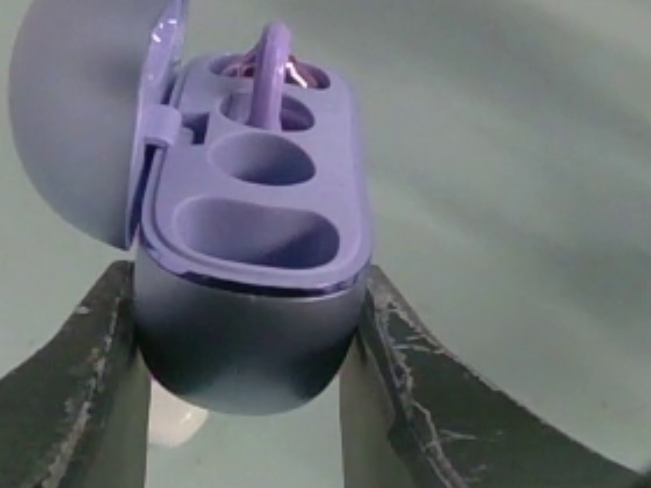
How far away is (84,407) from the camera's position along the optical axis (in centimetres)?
9.2

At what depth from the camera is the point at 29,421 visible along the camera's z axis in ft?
0.283

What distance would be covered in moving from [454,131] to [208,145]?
0.438m

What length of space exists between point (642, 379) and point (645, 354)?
1.3 cm

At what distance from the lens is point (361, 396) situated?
0.357 ft

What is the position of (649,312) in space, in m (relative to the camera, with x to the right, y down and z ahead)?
(0.155, 0.032, 0.494)

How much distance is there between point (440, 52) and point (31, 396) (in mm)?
518

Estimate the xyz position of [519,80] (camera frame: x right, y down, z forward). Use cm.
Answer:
(11.0, -9.5, 57.5)

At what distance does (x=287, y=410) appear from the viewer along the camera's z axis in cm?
9.4

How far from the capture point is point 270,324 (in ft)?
0.370

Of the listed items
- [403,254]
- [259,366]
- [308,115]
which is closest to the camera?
[259,366]

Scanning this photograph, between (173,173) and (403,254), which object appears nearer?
(173,173)

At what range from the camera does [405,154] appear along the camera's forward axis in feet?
1.774

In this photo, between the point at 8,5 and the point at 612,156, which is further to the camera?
the point at 8,5

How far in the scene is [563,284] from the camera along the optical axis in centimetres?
50.0

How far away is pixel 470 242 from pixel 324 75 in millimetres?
372

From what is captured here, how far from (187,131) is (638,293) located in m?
0.409

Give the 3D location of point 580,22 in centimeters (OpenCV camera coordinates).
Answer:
(15.2, -13.4, 60.3)

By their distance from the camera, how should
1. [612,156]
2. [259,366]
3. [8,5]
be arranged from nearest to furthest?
[259,366] < [612,156] < [8,5]

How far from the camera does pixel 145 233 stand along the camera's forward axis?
0.370ft

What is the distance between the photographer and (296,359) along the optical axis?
10.8 centimetres

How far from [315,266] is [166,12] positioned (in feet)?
0.114
